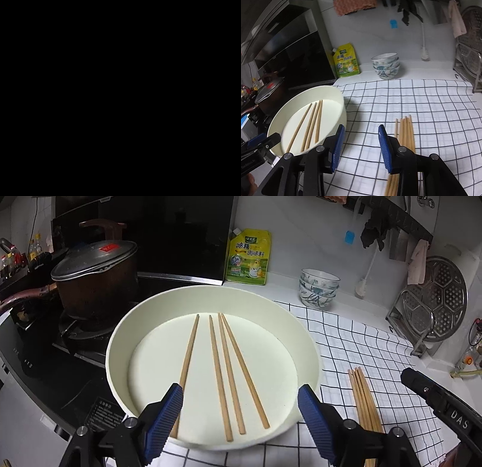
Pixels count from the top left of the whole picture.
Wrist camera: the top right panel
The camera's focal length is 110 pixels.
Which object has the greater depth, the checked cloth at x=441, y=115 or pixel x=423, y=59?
Pixel x=423, y=59.
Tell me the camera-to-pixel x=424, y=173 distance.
~5.5 centimetres.
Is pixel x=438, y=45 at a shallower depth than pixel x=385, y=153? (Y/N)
N.
